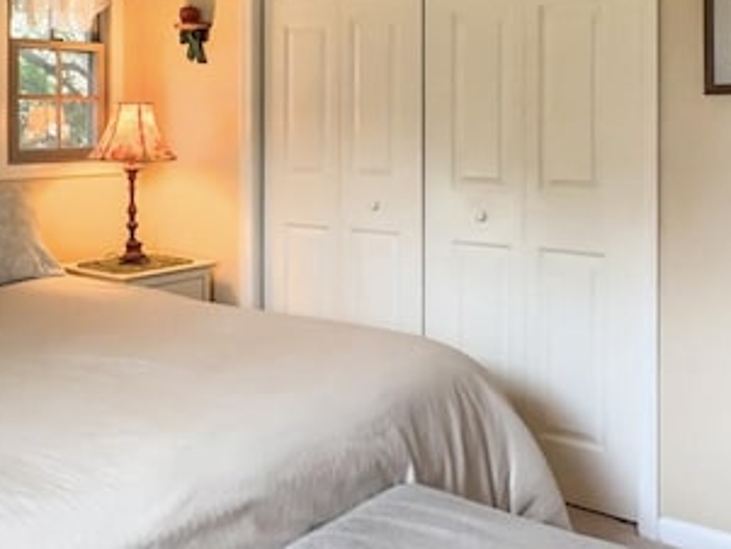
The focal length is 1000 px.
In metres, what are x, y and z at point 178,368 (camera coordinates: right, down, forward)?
(-0.41, 0.21, 2.18)

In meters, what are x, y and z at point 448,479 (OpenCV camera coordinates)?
(0.18, 0.46, 2.26)

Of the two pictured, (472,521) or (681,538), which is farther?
(681,538)

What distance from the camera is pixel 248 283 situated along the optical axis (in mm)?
3933

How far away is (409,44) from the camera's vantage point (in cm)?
347

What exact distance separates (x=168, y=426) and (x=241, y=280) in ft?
7.16

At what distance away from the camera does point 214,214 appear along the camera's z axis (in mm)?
4007

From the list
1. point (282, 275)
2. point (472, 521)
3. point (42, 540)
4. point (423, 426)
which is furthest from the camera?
point (282, 275)

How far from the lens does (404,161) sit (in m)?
3.53

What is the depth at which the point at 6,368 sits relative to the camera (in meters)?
2.17

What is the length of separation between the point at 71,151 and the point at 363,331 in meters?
1.86

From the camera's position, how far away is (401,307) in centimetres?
360

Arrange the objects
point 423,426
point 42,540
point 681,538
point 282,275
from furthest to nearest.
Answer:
point 282,275
point 681,538
point 423,426
point 42,540

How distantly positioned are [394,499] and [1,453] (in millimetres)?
743

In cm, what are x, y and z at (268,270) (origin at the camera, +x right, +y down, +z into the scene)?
(-39, -1, 395)

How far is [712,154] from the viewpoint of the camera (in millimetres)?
2869

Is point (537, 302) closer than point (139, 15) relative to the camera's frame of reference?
Yes

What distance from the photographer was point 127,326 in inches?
103

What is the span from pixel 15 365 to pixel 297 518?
2.61 feet

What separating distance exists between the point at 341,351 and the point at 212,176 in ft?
5.96

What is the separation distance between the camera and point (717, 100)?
9.34 ft

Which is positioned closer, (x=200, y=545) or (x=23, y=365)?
(x=200, y=545)

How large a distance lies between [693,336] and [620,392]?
32cm
